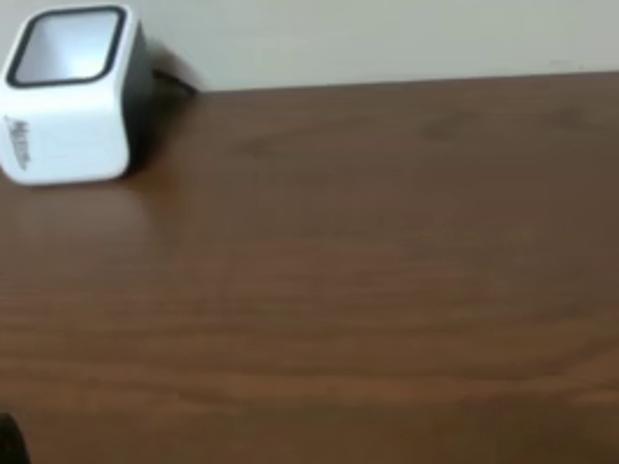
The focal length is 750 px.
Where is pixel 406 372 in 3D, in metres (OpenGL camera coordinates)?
(0.045, -0.063, -0.341)

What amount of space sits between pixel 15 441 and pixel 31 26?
50.9 cm

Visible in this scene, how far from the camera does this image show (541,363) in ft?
1.097

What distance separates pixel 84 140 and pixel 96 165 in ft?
0.061

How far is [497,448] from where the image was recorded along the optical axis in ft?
0.983

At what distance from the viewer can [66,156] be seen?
513mm

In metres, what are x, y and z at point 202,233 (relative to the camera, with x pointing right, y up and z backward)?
(-0.062, 0.000, -0.462)

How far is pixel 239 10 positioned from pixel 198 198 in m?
0.180

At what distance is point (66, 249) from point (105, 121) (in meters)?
0.088

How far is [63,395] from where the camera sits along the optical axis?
1.187 ft

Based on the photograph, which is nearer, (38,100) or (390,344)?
(390,344)

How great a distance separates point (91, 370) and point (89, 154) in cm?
18.4

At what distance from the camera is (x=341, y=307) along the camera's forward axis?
386 millimetres

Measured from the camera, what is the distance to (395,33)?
1.927 feet

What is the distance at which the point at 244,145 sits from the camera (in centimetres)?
55.4

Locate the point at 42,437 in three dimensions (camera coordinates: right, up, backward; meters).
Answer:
(-0.113, -0.088, -0.343)

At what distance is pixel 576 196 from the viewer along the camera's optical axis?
0.443 meters

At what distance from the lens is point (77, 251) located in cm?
46.2

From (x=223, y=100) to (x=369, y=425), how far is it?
0.372 metres

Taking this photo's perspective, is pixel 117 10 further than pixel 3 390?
Yes

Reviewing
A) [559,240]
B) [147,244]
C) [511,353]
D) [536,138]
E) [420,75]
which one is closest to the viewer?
[511,353]

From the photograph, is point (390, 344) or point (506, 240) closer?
point (390, 344)

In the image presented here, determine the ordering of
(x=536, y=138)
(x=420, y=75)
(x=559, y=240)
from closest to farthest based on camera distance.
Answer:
(x=559, y=240), (x=536, y=138), (x=420, y=75)
